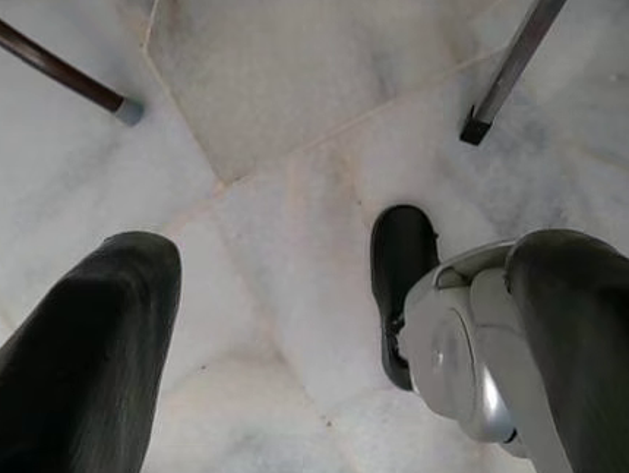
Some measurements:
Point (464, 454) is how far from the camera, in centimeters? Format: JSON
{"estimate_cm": 65.0}
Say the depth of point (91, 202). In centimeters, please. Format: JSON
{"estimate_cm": 64.1}
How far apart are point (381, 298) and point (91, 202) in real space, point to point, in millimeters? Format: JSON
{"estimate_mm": 330}
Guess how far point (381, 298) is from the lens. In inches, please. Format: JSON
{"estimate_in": 24.3}
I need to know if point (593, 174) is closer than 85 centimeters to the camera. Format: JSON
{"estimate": true}
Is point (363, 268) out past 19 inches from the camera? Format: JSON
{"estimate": true}
